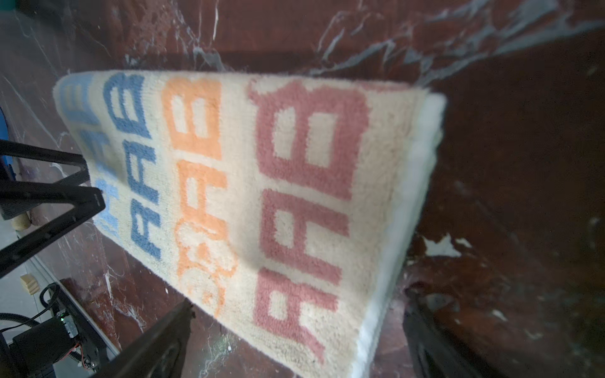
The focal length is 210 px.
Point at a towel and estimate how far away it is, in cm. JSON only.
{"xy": [261, 179], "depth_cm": 9.7}
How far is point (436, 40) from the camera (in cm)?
7.3
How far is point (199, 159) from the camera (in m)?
0.114
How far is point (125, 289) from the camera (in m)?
0.251
